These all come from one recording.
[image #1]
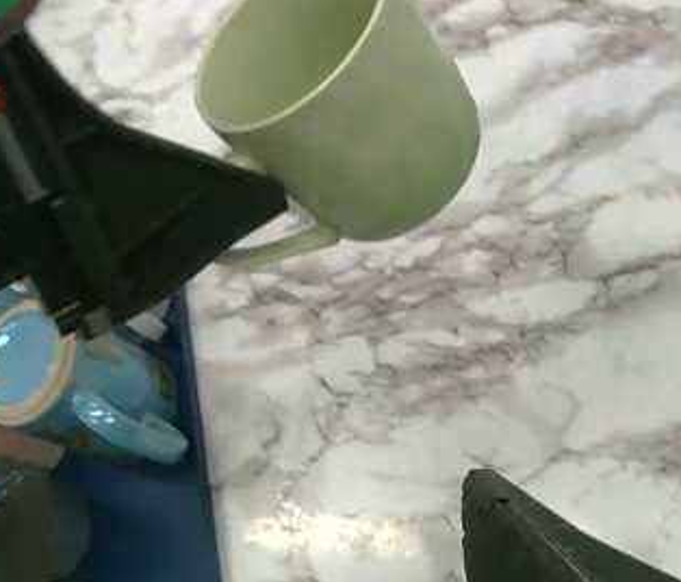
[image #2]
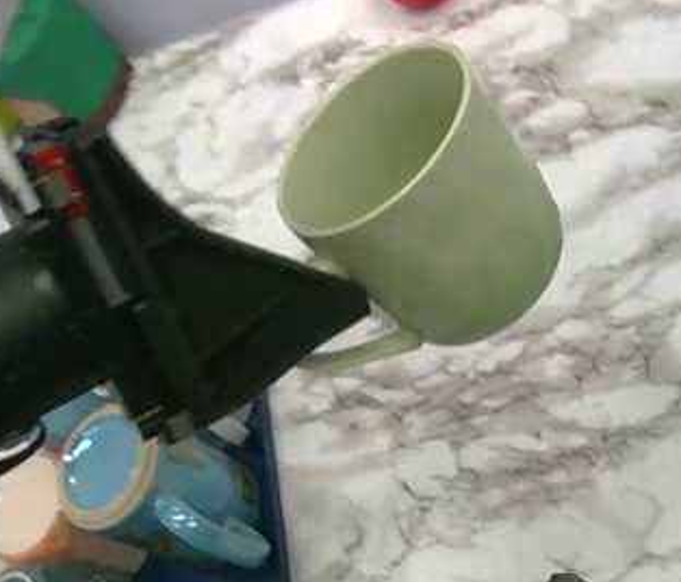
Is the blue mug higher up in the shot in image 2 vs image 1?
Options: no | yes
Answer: no
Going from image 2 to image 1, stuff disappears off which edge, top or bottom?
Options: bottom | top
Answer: top
